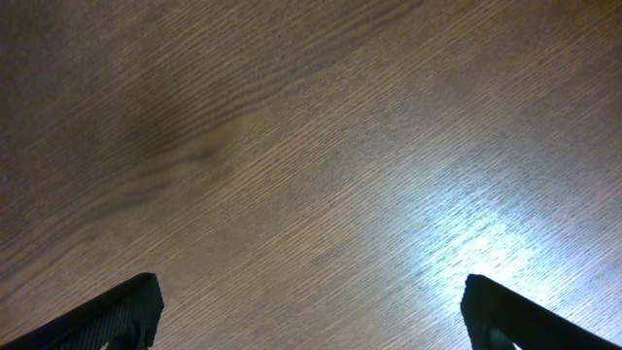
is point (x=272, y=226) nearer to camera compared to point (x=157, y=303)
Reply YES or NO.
NO
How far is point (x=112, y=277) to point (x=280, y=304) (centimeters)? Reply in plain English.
It comes to 11.3 centimetres.
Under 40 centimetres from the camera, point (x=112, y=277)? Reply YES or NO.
YES
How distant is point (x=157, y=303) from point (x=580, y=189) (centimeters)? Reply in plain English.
I get 27.2 centimetres.
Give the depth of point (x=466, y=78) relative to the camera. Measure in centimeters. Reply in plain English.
Maybe 21.1 centimetres.
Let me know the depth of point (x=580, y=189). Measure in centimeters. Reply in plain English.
About 22.2 centimetres from the camera.
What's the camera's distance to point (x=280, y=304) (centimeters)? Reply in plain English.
Its depth is about 21.5 centimetres.
